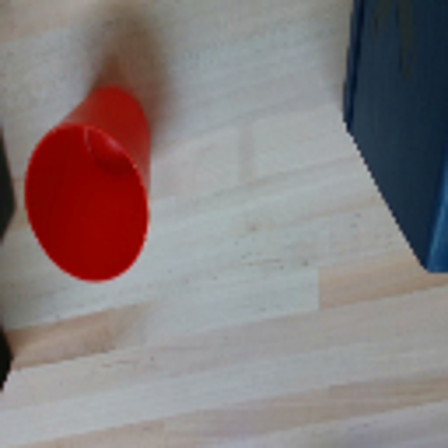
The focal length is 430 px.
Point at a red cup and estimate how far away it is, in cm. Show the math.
Position in the image: (85, 194)
Edges: (26, 183), (145, 183)
Span in pixels = 145 − 26 = 119 px
True span ≈ 8.1 cm
Depth = focal length × true span ÷ span in pixels = 430 × 8.1 ÷ 119 = 29.3 cm
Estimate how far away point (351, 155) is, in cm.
34.9
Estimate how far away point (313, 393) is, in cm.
44.3
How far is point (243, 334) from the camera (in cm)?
41.5
